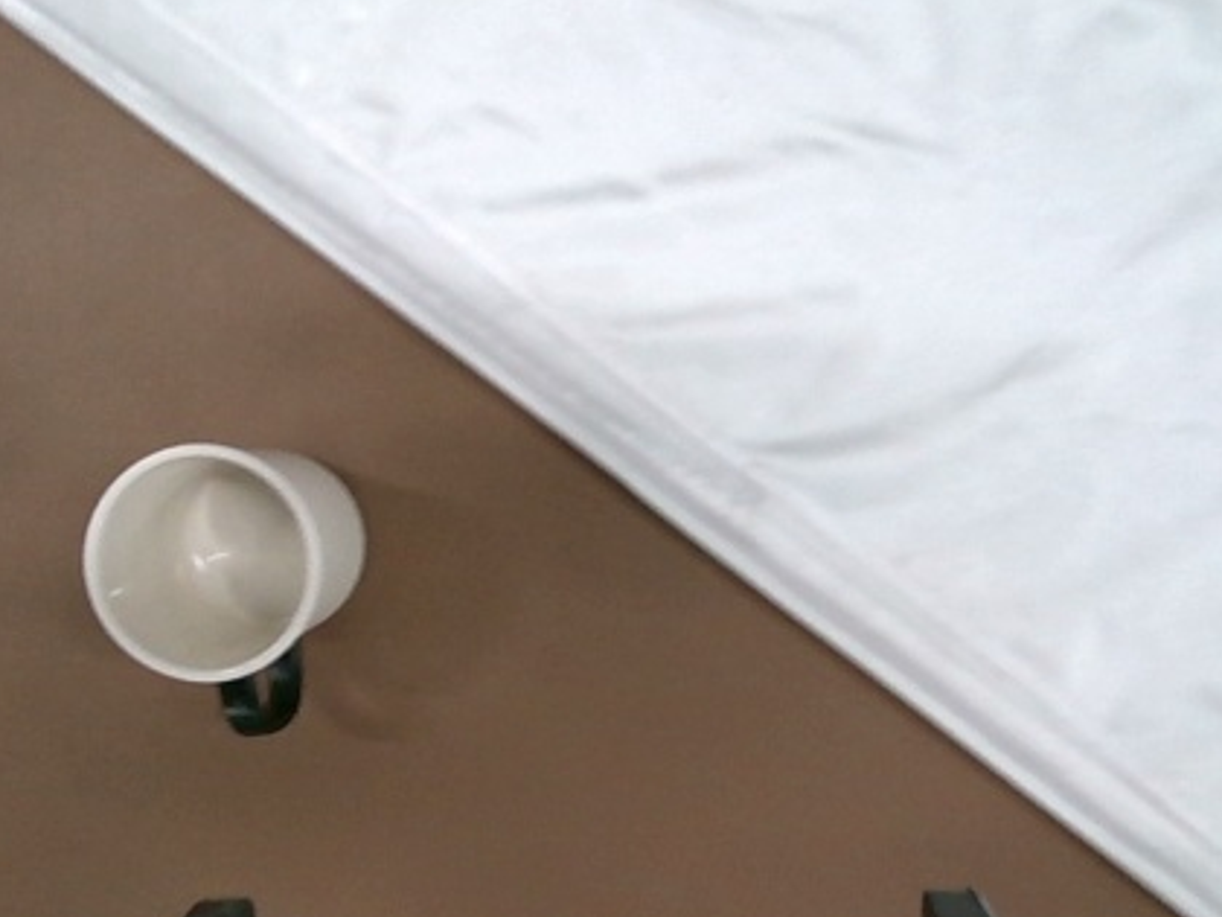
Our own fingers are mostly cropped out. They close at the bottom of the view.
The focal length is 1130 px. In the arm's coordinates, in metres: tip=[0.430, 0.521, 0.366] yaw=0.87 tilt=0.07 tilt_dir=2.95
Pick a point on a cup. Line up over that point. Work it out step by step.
Cup: pixel (219, 551)
Spot straight below the gripper: (668, 587)
Offset right in the picture ≈ -0.210 m
Offset up in the picture ≈ 0.021 m
Picture right, in the arm's axes = (cos(yaw), sin(yaw)) = (cos(0.87), sin(0.87)) = (0.645, 0.764)
Picture up, in the arm's axes = (-sin(yaw), cos(yaw)) = (-0.764, 0.645)
Move = offset right · picture right + offset up · picture up = -0.210 · (0.645, 0.764) + 0.021 · (-0.764, 0.645) = (-0.151, -0.147) m
Target = tip + move = (0.430, 0.521) + (-0.151, -0.147) = (0.279, 0.374) m
Length of the move = √((-0.151)² + (-0.147)²) = 0.211 m
Already lined up (within 0.02 m)? 0.211 ≥ 0.02, so no
